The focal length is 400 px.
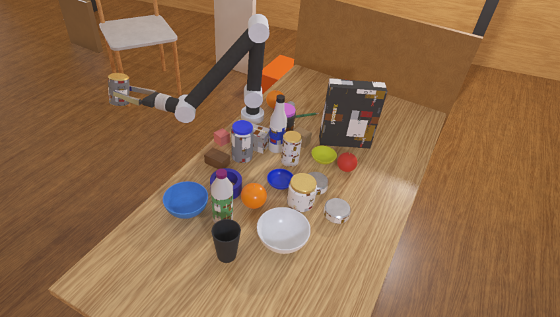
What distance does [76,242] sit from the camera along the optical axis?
1.966 metres

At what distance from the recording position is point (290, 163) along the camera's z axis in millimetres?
1422

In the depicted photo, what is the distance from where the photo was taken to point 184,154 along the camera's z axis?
2.504 meters

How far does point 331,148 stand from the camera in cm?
148.8

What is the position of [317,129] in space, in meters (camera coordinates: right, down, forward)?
(0.153, -0.120, 1.622)

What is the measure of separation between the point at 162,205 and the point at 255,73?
587mm

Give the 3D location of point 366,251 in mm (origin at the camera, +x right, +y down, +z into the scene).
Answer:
(259, 279, 1189)

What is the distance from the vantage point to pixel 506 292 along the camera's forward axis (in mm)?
1938

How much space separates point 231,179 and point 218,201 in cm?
21.3

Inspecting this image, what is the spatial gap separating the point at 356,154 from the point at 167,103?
733 millimetres

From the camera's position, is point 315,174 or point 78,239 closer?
point 315,174

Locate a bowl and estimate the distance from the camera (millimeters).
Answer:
(323,154), 1498 millimeters

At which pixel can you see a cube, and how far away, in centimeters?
(221, 137), 146.8 centimeters

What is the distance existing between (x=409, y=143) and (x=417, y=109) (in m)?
0.269

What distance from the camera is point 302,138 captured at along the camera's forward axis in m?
1.501

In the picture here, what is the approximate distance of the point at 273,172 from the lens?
138.5 cm

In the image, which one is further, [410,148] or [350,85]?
[410,148]

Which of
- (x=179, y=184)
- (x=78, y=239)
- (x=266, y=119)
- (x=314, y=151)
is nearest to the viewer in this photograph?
(x=179, y=184)

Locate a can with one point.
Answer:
[290, 148]

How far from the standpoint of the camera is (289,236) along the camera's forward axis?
1.203 m
